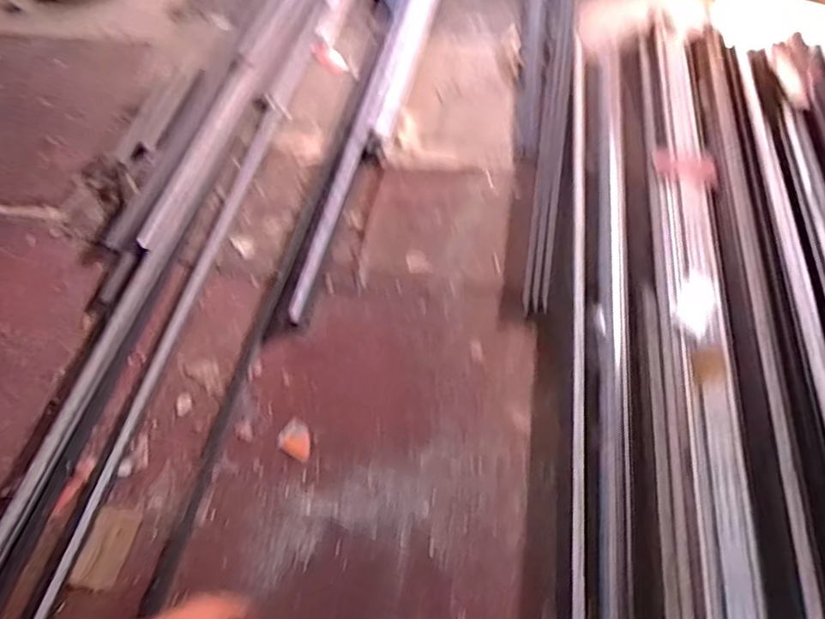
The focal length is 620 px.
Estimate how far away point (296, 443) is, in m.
1.782
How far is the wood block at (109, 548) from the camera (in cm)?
164.0
